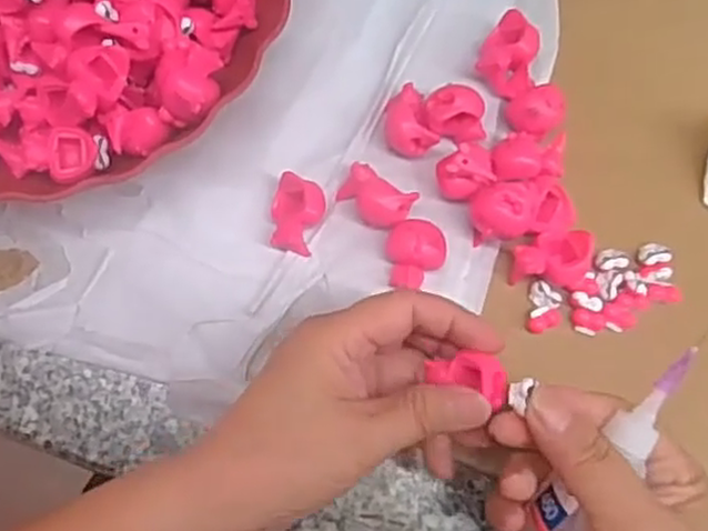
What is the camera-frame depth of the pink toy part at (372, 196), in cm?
34.3
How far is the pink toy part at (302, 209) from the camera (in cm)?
34.3
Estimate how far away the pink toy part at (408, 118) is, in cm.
34.9
